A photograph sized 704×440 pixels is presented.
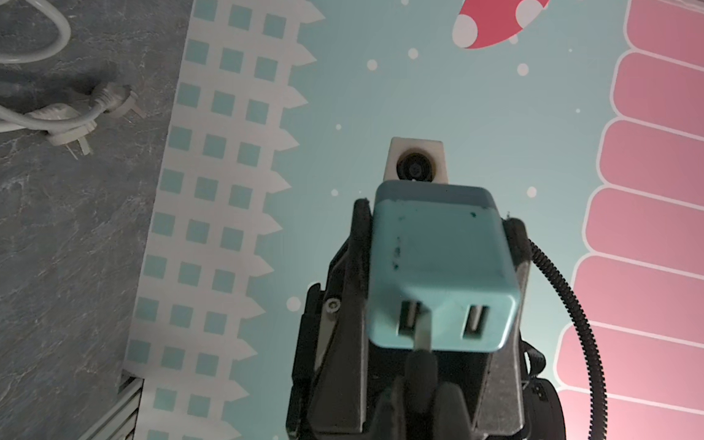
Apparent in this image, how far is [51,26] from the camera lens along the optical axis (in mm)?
357

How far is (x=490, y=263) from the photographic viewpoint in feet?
0.37

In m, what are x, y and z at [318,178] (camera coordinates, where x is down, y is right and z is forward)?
(-0.061, -0.046, 0.635)

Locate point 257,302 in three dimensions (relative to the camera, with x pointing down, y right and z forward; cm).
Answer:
(11.3, -13.5, 66.2)

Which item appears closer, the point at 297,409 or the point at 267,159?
the point at 297,409

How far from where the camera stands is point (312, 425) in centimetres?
16.3

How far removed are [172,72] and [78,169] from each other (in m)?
0.18

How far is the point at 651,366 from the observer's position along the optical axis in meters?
0.63

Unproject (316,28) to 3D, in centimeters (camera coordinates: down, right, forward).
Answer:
(-27.0, -5.0, 61.0)

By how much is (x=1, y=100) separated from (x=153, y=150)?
0.717 ft

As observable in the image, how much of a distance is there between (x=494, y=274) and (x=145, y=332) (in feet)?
2.21

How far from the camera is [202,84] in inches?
24.84

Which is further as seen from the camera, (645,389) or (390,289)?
(645,389)

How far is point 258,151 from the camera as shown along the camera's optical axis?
63.7 cm

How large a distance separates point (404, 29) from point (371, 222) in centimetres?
54.1

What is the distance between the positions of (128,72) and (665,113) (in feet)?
2.45

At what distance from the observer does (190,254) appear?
0.66 meters

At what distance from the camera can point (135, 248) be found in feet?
1.88

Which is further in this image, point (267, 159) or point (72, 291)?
point (267, 159)

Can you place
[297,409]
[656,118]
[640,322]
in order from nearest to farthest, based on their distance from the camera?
[297,409] → [656,118] → [640,322]

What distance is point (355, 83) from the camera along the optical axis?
24.19 inches

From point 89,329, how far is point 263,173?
26.5 centimetres

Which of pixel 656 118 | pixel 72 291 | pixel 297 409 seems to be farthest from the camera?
pixel 656 118
